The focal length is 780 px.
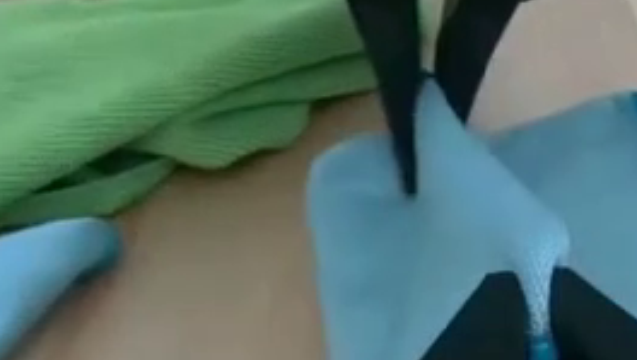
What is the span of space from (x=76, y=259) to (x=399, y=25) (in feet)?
0.364

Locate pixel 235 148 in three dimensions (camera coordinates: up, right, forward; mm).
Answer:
(11, -27, 272)

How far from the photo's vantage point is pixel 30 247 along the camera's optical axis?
0.227 metres

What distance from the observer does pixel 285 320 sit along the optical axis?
0.729 feet

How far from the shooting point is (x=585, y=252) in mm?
228

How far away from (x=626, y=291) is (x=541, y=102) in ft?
0.330

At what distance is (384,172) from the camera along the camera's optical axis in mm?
250

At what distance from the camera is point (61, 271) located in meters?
0.228

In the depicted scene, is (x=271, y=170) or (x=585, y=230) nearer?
(x=585, y=230)

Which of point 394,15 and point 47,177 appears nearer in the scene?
point 394,15

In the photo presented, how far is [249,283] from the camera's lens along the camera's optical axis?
23.4cm

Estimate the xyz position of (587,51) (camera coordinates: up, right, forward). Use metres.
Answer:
(0.055, 0.115, 0.321)

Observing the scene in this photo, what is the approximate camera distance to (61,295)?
236 mm

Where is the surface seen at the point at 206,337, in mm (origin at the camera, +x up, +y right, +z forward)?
(-42, -29, 221)

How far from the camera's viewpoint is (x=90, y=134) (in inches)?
10.07

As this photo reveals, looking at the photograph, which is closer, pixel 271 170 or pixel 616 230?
pixel 616 230

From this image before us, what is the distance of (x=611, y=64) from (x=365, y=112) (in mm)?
108

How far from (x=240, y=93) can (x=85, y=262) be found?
7.9 cm

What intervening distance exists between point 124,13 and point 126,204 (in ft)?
0.257

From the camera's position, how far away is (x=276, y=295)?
0.754 ft

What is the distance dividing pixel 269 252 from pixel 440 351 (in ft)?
0.549
